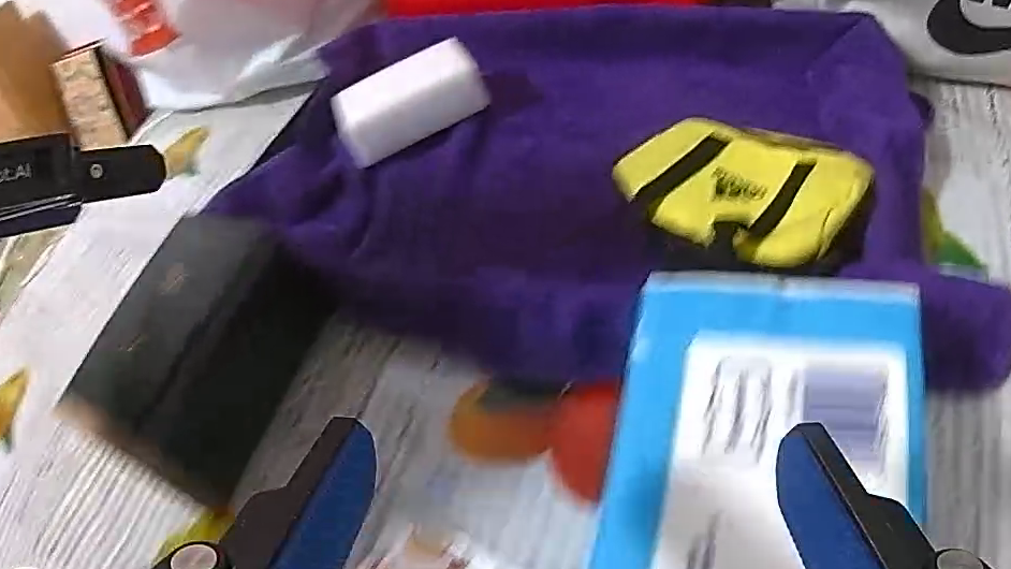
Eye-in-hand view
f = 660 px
Prompt: Keeping the white sponge visible while masking the yellow pouch, from which side of the image should a card slide in: left or right?
Response: Right.

Prompt: Would cropping away the right half of this picture keep the yellow pouch in view?
Response: No.

